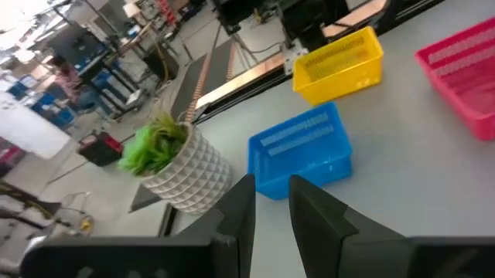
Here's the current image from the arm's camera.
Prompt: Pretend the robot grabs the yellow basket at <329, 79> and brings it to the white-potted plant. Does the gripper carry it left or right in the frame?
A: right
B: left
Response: B: left

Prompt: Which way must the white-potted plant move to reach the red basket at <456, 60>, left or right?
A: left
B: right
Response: B: right

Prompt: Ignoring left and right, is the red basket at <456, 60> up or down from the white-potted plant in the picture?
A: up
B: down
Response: A: up

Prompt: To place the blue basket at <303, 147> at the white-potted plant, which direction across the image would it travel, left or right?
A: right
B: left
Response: B: left

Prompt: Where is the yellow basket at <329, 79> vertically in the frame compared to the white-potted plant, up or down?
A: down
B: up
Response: B: up

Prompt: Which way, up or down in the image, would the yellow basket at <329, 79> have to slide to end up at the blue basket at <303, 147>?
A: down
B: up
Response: A: down

